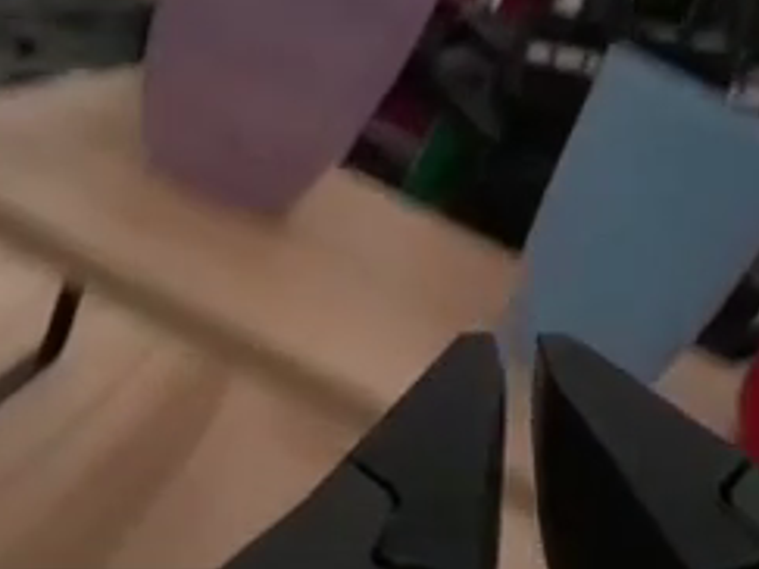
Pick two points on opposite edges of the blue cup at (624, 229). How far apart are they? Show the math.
Real size ≈ 6.8 cm
Opposite edges: (549, 192), (733, 284)
Apparent size = √((733 - 549)² + (284 - 192)²) = 206 px
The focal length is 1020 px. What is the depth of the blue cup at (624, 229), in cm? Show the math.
Distance from the camera = focal length · real size / apparent size = 1020 · 6.8 / 206 = 33.7 cm
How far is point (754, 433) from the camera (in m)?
0.345
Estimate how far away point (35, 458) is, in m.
0.405
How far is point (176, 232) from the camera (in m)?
0.302
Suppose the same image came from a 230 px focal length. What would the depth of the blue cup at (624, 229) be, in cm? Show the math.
Distance from the camera = focal length · real size / apparent size = 230 · 6.8 / 206 = 7.6 cm
